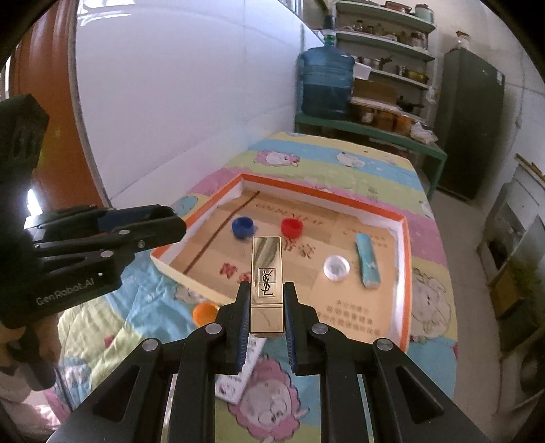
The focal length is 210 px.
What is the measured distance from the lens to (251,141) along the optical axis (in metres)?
0.600

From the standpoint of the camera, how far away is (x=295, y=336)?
7.6cm

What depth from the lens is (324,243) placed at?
0.909 ft

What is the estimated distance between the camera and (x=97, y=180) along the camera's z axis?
21.5cm

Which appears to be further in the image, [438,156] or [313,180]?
[438,156]

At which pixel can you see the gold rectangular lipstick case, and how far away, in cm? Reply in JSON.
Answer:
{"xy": [267, 283], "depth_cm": 11.3}

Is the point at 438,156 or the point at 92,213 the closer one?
the point at 92,213

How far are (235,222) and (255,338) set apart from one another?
0.527ft

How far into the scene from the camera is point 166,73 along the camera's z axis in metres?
0.247

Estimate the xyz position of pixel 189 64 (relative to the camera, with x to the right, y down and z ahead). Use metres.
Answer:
(-0.149, -0.318, 0.281)

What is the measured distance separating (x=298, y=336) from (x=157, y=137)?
358mm

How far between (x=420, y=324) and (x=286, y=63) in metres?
0.936

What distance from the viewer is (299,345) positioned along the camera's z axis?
0.072 m

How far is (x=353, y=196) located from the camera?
0.381 meters

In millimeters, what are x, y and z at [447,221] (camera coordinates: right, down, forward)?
(1358, -91, 1169)

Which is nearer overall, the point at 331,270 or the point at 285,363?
the point at 285,363

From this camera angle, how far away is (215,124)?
0.424 meters

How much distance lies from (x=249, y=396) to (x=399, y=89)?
2434mm
